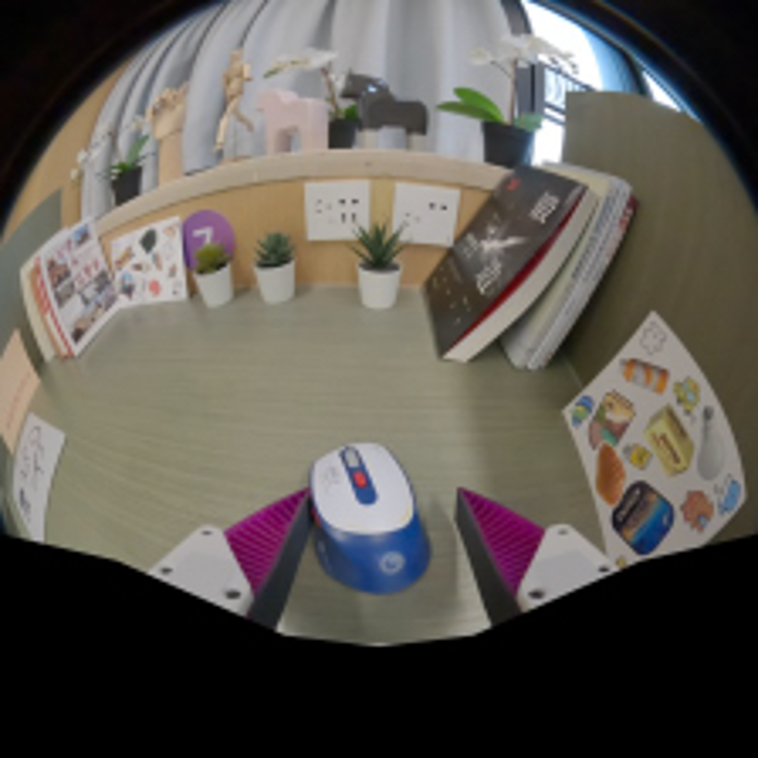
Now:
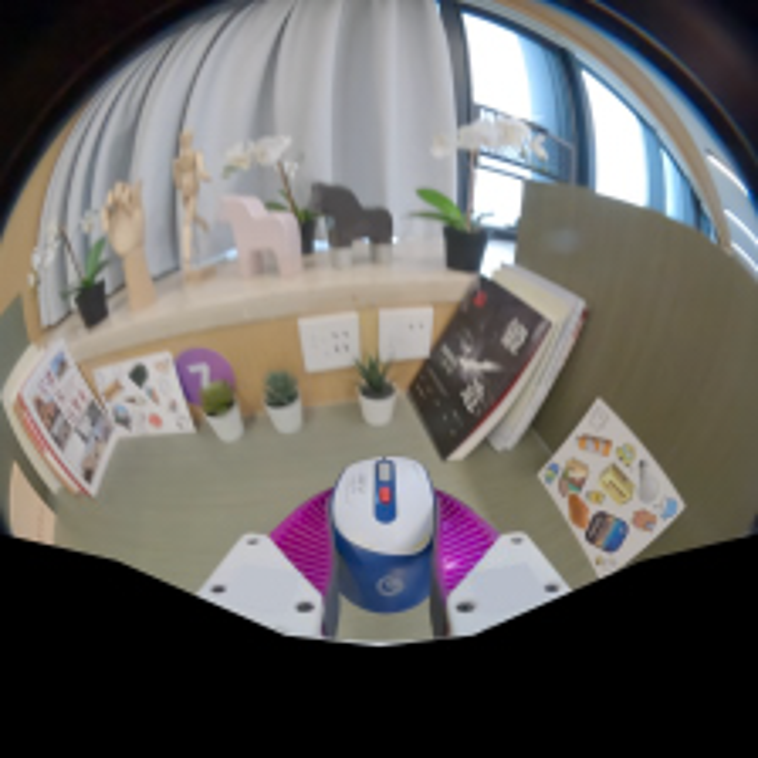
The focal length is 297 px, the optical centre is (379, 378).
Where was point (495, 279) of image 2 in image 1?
[533, 166]
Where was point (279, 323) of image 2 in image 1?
[285, 185]
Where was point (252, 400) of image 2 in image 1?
[248, 269]
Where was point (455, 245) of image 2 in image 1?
[493, 139]
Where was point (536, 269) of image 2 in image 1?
[581, 163]
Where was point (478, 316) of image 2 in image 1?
[509, 198]
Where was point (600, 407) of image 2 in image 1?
[655, 323]
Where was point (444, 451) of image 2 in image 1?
[444, 347]
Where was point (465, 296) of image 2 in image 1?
[498, 184]
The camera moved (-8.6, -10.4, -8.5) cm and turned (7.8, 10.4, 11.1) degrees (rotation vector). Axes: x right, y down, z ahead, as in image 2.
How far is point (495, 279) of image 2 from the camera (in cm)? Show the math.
Same point in image 1: (533, 166)
Lens distortion: too large to triangulate
Estimated depth ≈ 40.3 cm
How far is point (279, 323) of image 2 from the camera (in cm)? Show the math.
Same point in image 1: (285, 185)
Lens distortion: too large to triangulate
Estimated depth ≈ 41.1 cm
